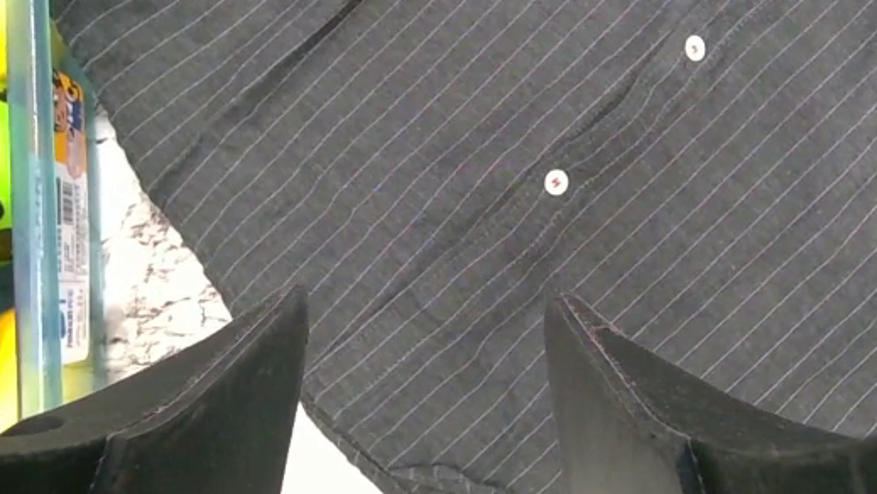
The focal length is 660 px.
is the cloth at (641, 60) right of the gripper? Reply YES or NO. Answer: YES
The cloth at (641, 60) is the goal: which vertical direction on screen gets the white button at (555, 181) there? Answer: up
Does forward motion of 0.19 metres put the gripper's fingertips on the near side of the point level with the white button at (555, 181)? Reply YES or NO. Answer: NO
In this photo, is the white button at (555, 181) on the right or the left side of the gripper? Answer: right
